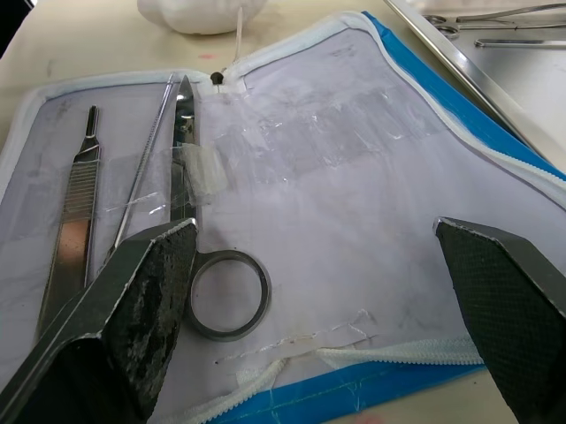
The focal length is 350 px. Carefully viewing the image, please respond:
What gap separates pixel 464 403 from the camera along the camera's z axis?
3.05 inches

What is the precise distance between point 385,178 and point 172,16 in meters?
0.163

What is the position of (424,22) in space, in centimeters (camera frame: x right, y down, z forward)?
(7.6, -9.8, 18.2)

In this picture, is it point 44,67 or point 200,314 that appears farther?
point 44,67

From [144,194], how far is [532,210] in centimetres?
11.9

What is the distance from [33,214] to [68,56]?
4.65 inches

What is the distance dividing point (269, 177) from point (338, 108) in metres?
0.042

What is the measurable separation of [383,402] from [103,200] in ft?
0.336

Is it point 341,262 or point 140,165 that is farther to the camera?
point 140,165

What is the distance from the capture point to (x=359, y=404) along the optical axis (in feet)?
0.252

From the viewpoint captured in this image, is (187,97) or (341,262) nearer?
(341,262)

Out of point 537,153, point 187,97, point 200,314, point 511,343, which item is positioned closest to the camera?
point 511,343

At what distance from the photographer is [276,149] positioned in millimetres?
128

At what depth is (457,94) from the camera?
0.442 feet

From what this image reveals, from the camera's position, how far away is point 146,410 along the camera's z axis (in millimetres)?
62

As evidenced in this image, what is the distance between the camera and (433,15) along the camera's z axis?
0.645 ft

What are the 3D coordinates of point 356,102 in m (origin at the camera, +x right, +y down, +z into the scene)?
(0.029, -0.041, 0.136)

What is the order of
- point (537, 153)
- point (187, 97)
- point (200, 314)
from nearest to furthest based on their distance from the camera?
point (200, 314) → point (537, 153) → point (187, 97)

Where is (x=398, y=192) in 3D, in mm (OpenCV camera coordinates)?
(37, -5, 110)

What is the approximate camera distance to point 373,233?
104mm

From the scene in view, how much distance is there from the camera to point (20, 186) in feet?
0.394

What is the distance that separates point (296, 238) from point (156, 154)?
0.206 feet

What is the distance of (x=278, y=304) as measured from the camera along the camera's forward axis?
9.5 centimetres
